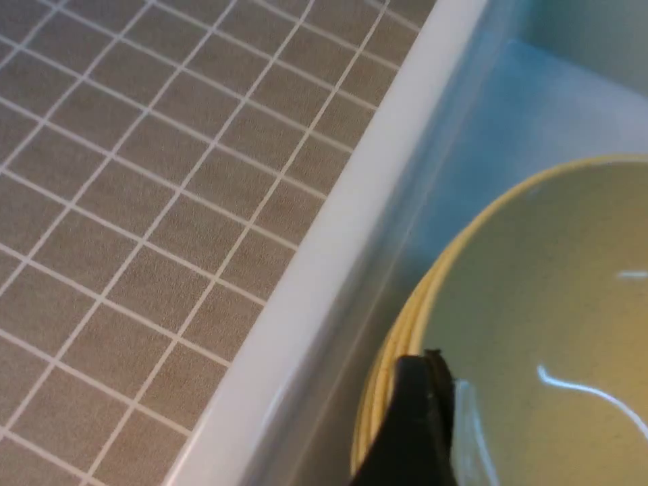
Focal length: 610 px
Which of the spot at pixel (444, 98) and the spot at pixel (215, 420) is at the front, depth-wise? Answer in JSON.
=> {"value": "spot at pixel (215, 420)"}
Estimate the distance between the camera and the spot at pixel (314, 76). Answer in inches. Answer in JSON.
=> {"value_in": 15.9}
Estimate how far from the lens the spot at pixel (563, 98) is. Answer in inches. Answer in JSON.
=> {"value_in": 16.3}
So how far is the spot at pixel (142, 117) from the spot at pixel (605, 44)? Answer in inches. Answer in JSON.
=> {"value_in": 11.8}
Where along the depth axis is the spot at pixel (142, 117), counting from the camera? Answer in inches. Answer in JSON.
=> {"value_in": 15.1}
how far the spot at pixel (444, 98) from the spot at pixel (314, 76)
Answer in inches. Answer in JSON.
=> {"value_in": 6.7}
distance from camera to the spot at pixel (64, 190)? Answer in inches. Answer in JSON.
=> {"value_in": 14.0}
